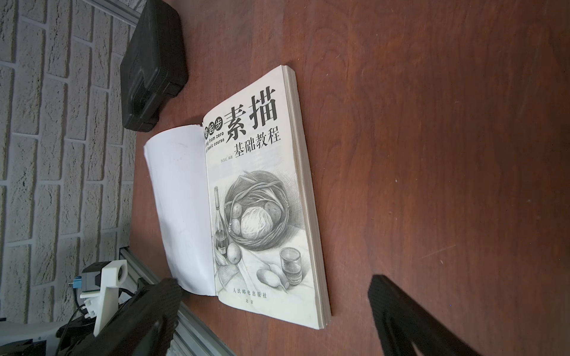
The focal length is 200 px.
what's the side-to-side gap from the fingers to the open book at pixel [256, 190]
Left by 2.7 centimetres

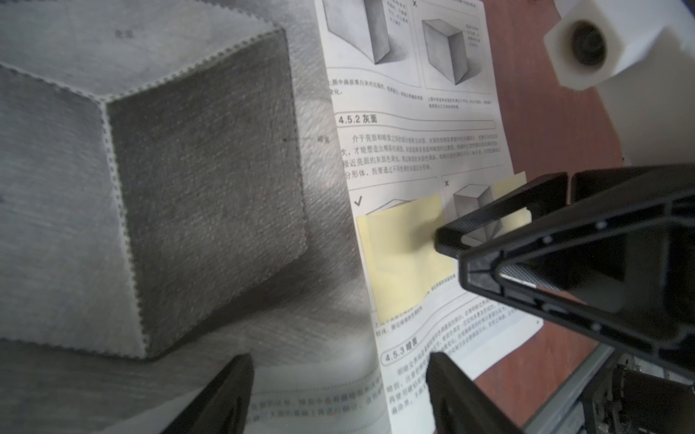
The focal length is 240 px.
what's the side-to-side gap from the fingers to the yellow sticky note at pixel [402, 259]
Right by 3.5 centimetres

